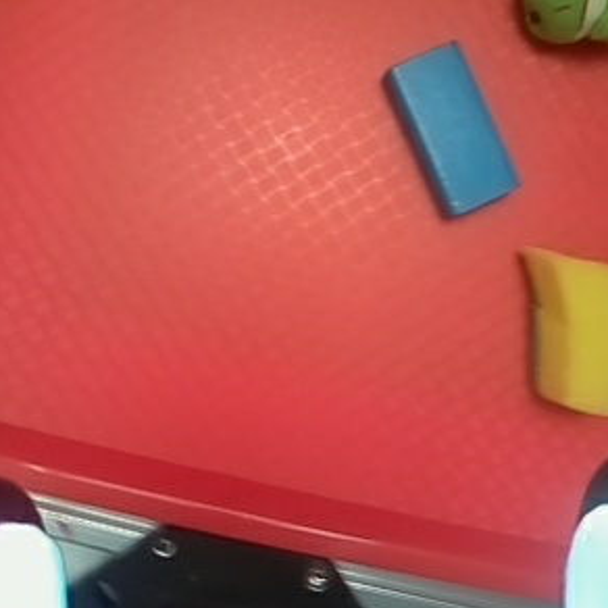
From the viewpoint of this photo, the yellow sponge at (590, 307) is 9.5 inches away.
The width across the blue block at (434, 88) works out to 1.2 inches.
End to end, the blue block at (434, 88) spans about 2.4 inches.
A straight line from the yellow sponge at (590, 307) to the blue block at (434, 88) would be 3.9 inches long.
